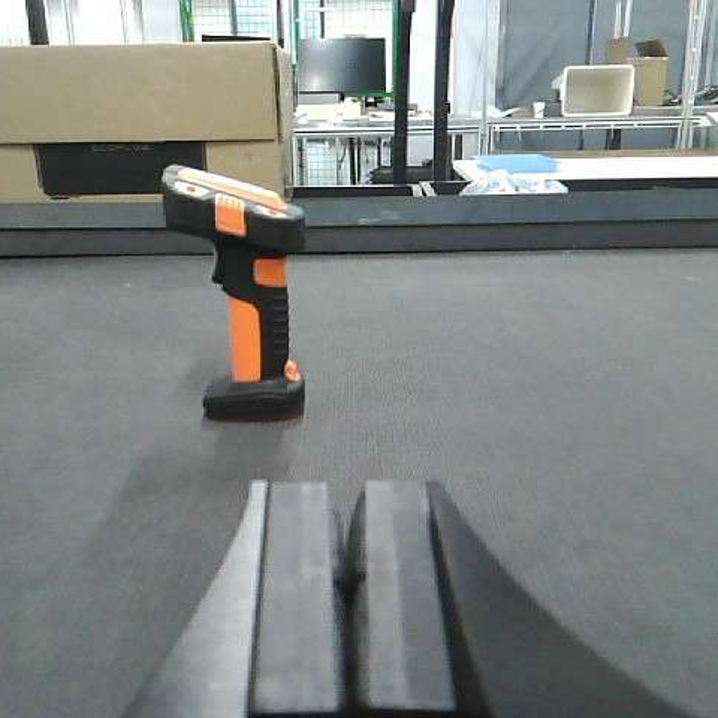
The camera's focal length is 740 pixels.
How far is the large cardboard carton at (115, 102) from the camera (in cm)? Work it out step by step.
Real size ≈ 20.1 cm
Edge pixels: (114, 46), (117, 201)
Size in pixels = √((117 - 114)² + (201 - 46)²) = 155 px
Distance from the camera = focal length × real size / size in pixels = 740 × 20.1 / 155 = 96.0 cm
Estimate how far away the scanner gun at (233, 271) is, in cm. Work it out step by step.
Real size ≈ 16.7 cm
Edge pixels: (233, 180), (233, 419)
Size in pixels = 419 - 180 = 239 px
Distance from the camera = focal length × real size / size in pixels = 740 × 16.7 / 239 = 51.7 cm
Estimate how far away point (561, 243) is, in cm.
101.7
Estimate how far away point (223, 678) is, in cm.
7.7
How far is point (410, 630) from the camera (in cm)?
8.5
